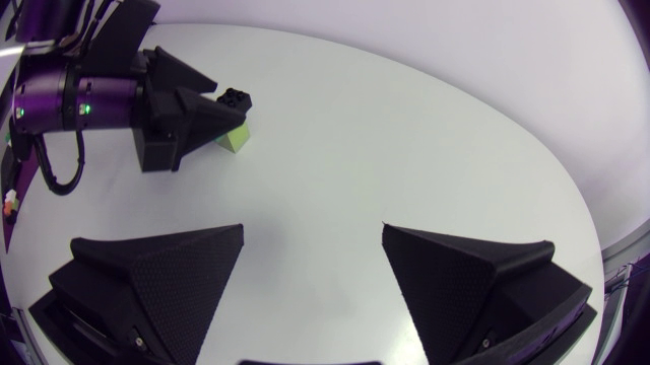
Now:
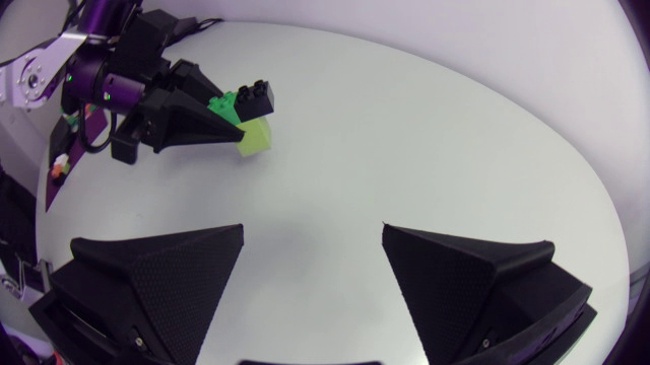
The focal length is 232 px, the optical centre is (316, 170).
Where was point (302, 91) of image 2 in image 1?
hidden
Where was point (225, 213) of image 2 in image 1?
hidden
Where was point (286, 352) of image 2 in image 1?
out of view
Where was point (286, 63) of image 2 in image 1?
[214, 68]
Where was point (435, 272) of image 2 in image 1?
on the gripper
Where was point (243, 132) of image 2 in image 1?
moved
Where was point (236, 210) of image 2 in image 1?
hidden
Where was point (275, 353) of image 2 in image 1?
out of view
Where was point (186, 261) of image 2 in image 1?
on the gripper
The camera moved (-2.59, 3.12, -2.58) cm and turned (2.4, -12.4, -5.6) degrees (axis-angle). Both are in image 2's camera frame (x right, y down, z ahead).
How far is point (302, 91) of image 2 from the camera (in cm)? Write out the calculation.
In image 1: hidden, so can't triangulate
Estimated depth ~ 36.7 cm
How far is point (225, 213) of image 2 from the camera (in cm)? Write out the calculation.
In image 1: hidden, so can't triangulate
Estimated depth ~ 25.5 cm
